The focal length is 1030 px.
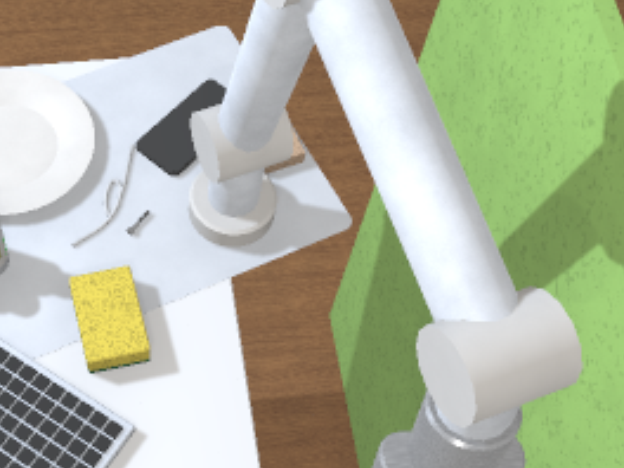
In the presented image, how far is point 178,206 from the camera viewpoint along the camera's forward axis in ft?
4.044

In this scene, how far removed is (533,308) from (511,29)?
1.658 ft

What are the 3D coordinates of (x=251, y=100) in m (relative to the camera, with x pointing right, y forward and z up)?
(-0.057, 0.980, 0.124)

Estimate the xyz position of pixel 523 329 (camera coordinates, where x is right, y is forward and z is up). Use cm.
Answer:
(14.4, 73.9, -6.7)

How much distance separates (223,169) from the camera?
107.8 cm

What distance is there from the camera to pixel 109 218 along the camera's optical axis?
120.6cm

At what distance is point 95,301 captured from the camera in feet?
3.663

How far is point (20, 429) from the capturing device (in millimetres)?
1044

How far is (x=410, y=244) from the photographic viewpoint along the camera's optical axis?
76.5 centimetres

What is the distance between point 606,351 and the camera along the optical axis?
3.298 ft

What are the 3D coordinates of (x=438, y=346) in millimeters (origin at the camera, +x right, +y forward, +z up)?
(89, 749, -80)

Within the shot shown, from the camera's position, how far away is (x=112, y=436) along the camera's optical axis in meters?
1.055

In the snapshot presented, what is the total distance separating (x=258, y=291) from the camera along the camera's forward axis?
214.0 cm
